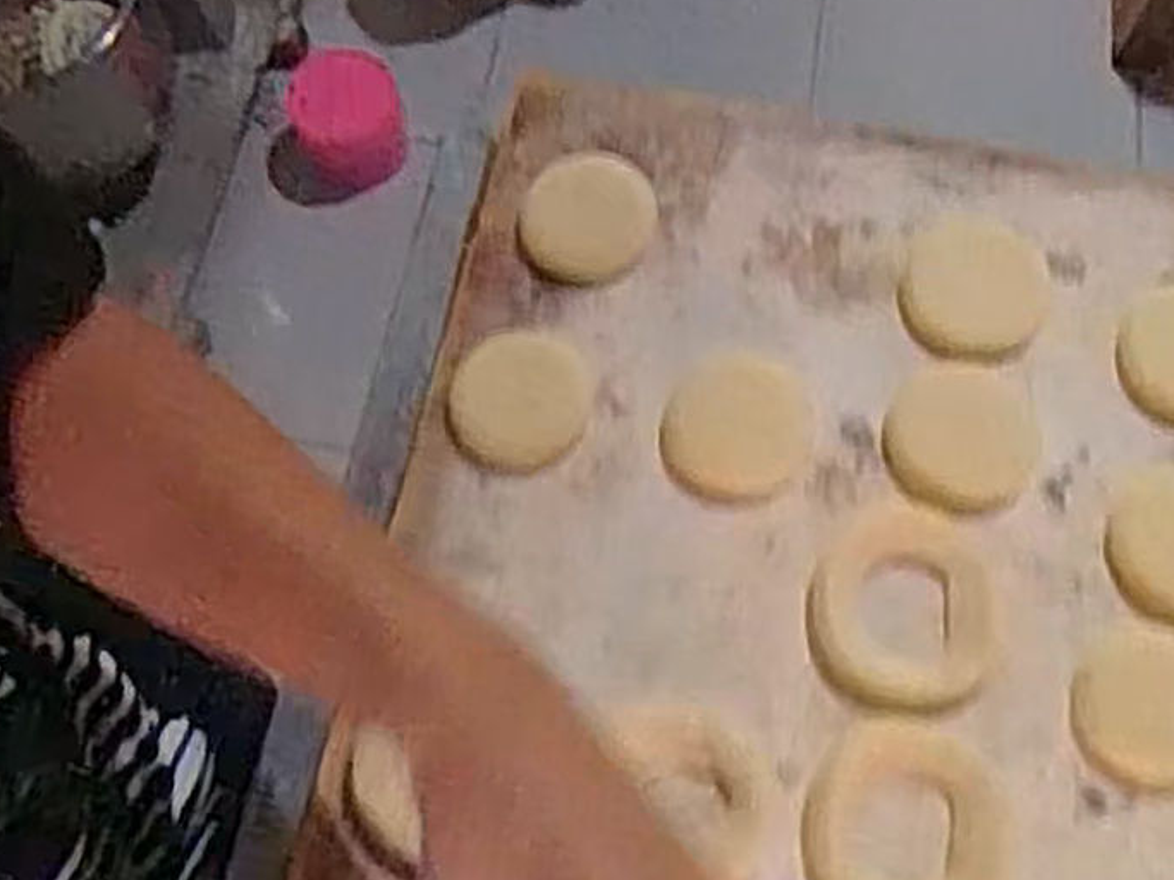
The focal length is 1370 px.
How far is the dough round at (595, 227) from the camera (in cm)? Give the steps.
Opposite edges: (516, 219), (658, 219)
True size ≈ 5.6 cm
Size in pixels = 658 − 516 = 142 px
Distance = focal length × true size ÷ size in pixels = 1370 × 5.6 ÷ 142 = 54.0 cm
